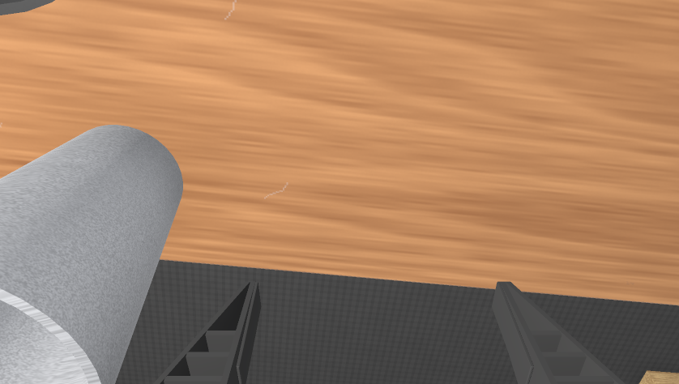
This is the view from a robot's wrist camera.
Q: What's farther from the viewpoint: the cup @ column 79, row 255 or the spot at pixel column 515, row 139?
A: The spot at pixel column 515, row 139.
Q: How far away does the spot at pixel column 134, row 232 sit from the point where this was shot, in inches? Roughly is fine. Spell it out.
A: Six inches.
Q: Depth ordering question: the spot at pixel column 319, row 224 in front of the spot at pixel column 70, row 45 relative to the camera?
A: No.
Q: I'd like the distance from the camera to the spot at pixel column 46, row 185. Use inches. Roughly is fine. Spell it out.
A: Five inches.
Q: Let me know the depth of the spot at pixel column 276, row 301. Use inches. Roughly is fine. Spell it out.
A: Fifty-three inches.
